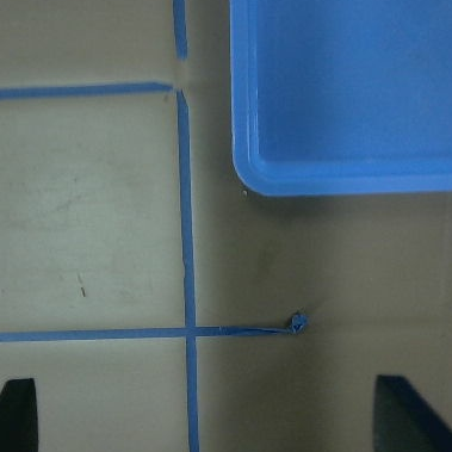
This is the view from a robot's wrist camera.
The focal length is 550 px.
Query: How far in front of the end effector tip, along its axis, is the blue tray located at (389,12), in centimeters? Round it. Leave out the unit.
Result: 32
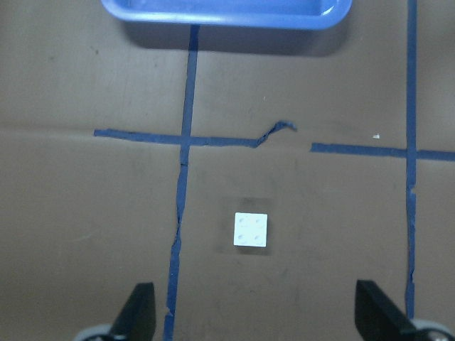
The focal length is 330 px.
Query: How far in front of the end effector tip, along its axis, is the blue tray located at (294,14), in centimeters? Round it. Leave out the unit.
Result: 23
